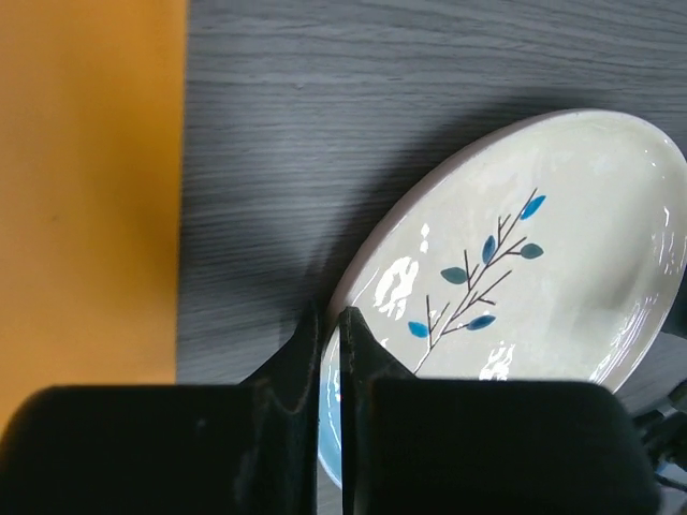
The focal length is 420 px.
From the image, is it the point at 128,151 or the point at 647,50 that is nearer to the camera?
the point at 128,151

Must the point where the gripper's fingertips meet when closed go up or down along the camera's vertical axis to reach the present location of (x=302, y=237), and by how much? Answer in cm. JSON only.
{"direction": "up", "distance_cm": 2.5}

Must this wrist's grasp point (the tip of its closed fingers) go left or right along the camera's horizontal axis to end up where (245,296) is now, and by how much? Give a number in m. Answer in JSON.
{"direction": "left", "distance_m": 0.029}

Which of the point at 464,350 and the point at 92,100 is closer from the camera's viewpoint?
the point at 92,100

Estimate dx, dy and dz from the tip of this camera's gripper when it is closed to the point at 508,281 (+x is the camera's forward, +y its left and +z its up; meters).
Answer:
(0.031, -0.074, 0.009)

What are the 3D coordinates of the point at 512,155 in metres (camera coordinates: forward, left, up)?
(0.148, -0.059, 0.037)

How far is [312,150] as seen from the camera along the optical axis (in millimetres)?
124

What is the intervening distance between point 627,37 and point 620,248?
0.098 meters

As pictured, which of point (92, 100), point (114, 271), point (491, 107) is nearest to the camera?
point (92, 100)

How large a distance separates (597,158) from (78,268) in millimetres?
185

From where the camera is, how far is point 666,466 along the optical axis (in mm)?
476

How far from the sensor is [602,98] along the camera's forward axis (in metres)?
0.174

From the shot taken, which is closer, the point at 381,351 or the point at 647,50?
the point at 381,351

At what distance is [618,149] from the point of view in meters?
0.172

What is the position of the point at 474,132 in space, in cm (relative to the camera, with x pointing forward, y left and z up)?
(15.0, -4.7, 4.5)

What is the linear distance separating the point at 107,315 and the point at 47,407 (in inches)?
3.52

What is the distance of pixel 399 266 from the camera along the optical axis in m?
0.150

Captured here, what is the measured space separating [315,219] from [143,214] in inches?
2.02

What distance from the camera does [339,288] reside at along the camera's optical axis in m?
0.146

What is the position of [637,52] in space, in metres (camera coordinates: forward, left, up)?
(0.170, -0.120, 0.085)

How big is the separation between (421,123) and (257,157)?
2.19 inches

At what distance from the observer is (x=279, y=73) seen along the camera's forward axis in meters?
0.110

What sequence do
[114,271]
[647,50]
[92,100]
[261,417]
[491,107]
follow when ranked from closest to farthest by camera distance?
[261,417] → [92,100] → [114,271] → [491,107] → [647,50]

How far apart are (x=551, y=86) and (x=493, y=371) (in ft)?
0.436

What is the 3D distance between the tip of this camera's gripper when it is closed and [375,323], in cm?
1.7

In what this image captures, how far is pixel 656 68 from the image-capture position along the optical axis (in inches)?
7.12

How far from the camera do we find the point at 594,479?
0.030m
